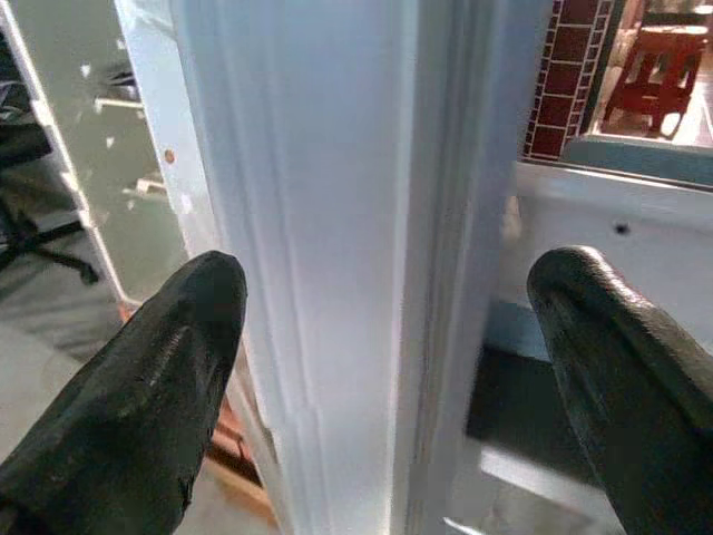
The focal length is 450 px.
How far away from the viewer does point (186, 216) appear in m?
0.487

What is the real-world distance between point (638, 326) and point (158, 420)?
0.074 metres

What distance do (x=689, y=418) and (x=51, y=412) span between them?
8.4 centimetres

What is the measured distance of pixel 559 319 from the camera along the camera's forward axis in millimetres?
86

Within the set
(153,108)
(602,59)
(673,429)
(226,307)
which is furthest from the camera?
(602,59)

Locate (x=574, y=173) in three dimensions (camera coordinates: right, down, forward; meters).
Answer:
(0.126, -0.051, 0.253)

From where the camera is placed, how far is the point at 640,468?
66mm

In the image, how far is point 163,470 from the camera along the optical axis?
64 mm

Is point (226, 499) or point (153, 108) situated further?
point (226, 499)

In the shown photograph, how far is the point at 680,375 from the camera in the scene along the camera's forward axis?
0.198ft

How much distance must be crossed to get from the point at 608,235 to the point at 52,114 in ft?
2.646

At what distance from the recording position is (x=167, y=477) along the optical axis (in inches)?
2.54

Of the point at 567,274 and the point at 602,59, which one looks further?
the point at 602,59

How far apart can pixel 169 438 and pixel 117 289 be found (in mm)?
956

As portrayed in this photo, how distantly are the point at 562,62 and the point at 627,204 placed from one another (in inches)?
20.09

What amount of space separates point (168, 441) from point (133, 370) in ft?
0.040

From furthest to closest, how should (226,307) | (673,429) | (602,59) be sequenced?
(602,59) > (226,307) > (673,429)

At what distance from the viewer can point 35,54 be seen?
66.7 cm

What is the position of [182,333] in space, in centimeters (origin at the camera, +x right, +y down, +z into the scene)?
(-2.7, 1.1, 7.0)

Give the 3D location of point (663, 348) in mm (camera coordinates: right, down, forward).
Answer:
(45, 12, 64)

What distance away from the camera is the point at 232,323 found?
87 millimetres

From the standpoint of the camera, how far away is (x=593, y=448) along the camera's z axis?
0.249 feet

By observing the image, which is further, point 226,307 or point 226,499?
point 226,499
